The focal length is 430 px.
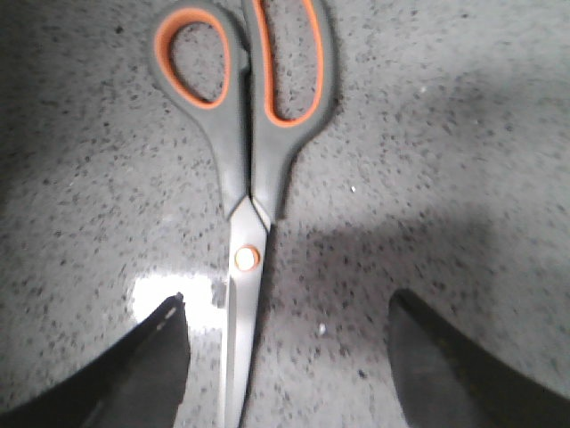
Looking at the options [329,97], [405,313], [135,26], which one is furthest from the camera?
[135,26]

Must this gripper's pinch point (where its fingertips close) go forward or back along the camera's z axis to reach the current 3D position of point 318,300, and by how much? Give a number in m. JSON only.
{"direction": "forward", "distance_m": 0.066}

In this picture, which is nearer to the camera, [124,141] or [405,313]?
[405,313]

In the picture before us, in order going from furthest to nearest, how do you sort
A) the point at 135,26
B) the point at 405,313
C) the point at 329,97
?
the point at 135,26, the point at 329,97, the point at 405,313

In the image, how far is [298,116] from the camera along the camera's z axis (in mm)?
184

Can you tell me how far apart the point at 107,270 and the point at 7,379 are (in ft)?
0.22

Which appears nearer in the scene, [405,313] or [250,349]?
[405,313]

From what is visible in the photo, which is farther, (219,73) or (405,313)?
(219,73)

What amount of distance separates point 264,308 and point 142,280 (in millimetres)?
54

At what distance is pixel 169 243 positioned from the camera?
0.19 meters

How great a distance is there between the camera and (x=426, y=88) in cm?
18.4

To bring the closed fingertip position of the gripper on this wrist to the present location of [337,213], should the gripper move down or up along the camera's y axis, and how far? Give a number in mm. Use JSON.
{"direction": "up", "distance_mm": 28}

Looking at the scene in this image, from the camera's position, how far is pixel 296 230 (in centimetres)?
18.6

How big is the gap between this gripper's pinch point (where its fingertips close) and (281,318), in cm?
6.9

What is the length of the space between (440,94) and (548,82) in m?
0.04

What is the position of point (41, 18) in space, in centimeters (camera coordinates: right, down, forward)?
(-11.2, -8.5, 20.0)

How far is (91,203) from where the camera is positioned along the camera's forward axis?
0.19 metres

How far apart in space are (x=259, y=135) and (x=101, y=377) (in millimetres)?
119

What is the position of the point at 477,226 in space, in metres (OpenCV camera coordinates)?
(0.078, 0.009, 0.180)

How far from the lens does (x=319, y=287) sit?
18.4 centimetres

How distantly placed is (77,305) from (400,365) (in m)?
0.15

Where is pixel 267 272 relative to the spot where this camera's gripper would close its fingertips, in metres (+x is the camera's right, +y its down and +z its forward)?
(-0.010, -0.003, 0.068)

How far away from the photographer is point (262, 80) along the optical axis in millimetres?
178

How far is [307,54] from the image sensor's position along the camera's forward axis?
0.616 feet

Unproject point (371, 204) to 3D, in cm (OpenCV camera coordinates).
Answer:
(3.5, 0.0, 18.4)

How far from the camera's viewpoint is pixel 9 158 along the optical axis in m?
0.20

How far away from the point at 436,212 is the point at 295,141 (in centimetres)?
6.6
